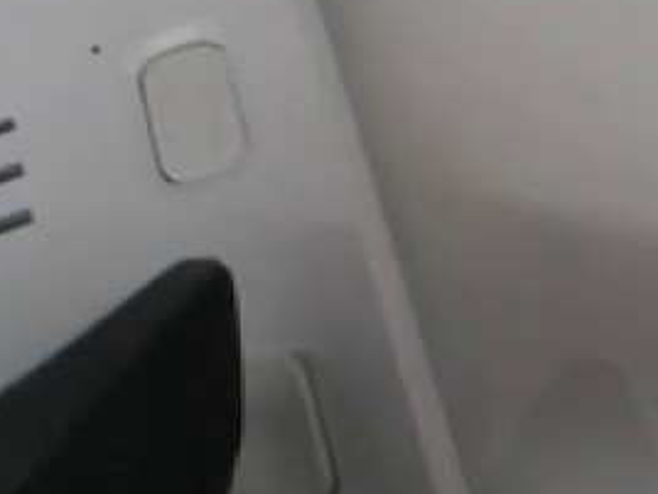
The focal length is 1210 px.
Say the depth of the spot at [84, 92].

157 millimetres

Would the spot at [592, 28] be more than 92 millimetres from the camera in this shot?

Yes

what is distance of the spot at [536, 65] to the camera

169 millimetres

